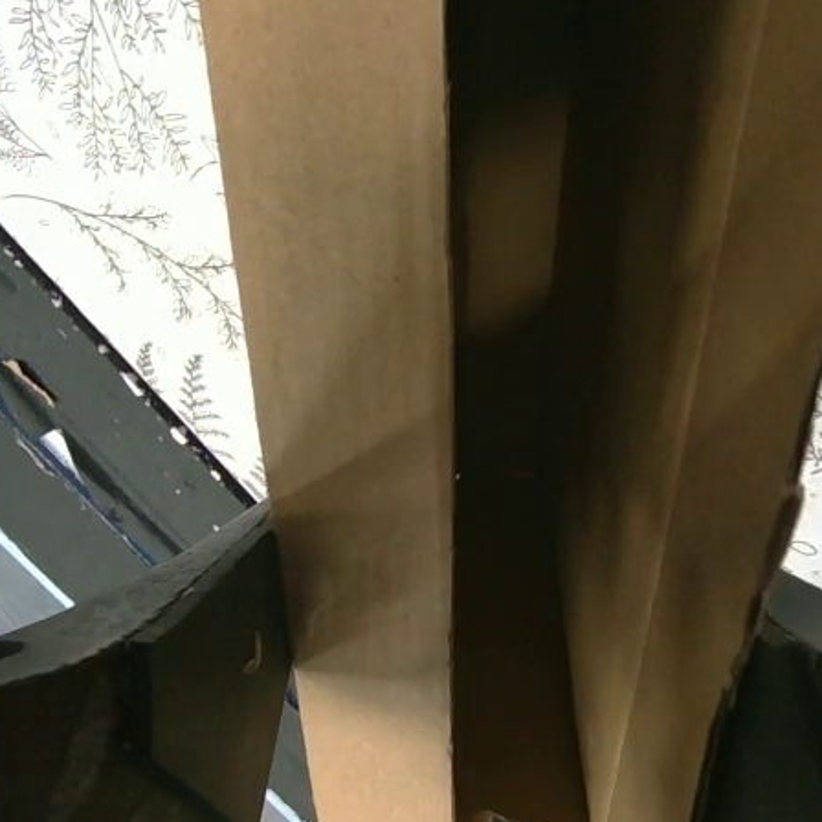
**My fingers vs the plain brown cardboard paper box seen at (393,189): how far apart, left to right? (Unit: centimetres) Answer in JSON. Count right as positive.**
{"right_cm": -0.7}

